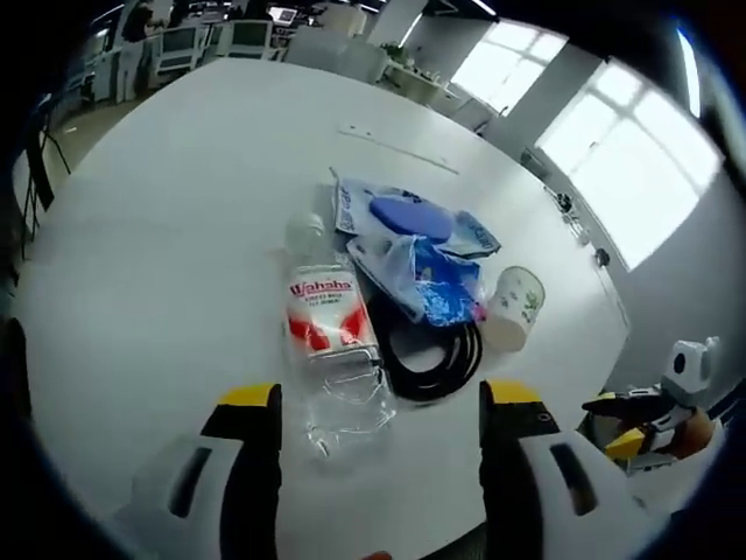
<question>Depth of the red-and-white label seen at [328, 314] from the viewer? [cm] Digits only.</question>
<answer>13.1</answer>
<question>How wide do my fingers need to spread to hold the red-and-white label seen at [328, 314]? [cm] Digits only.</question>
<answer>4.5</answer>
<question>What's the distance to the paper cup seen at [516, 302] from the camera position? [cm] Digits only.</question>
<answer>22.7</answer>
